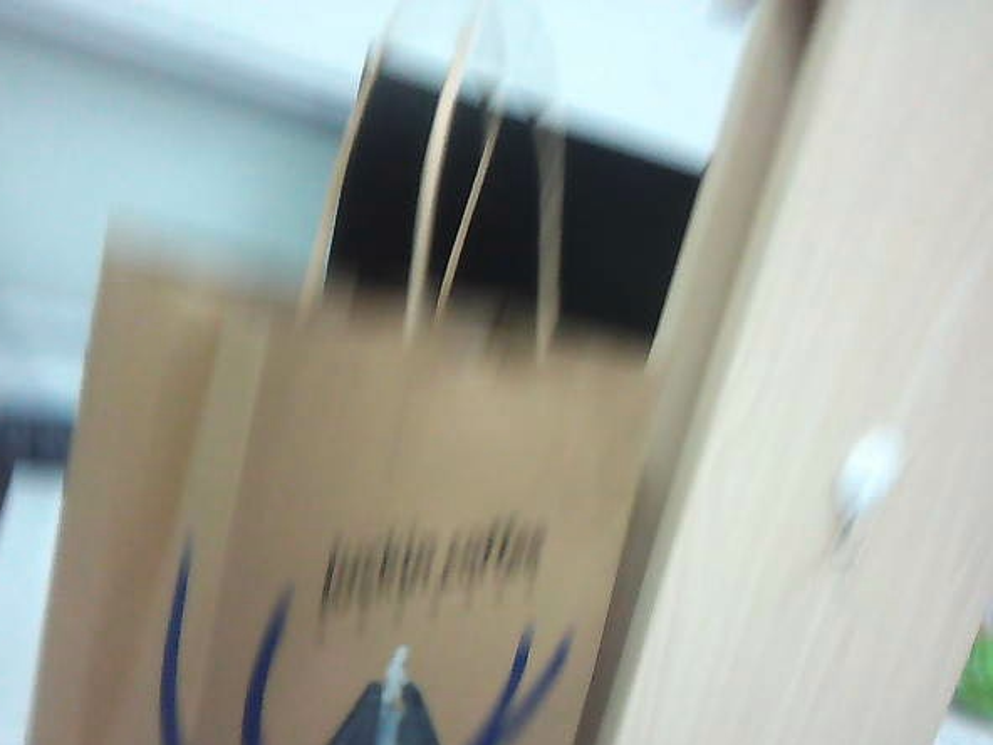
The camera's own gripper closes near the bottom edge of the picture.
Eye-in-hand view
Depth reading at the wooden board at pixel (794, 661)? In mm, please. 386 mm
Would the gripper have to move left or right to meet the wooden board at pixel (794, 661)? right
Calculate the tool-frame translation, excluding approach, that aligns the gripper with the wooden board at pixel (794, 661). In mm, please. right: 170 mm, then down: 221 mm
